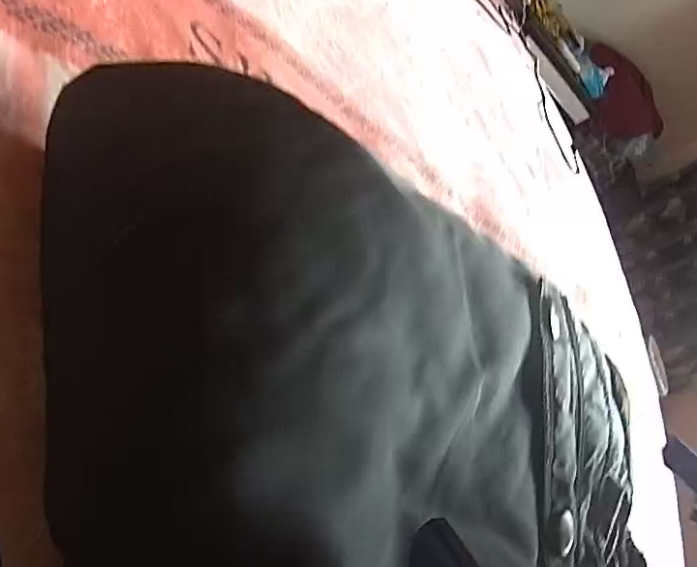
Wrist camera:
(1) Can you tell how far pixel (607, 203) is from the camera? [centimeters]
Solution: 266.7
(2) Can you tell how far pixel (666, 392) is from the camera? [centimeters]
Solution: 211.6
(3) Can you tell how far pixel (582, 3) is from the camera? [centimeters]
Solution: 189.8
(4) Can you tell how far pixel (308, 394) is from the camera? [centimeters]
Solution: 13.0
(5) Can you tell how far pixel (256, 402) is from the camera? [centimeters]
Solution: 12.3
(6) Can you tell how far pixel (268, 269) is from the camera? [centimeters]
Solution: 14.2
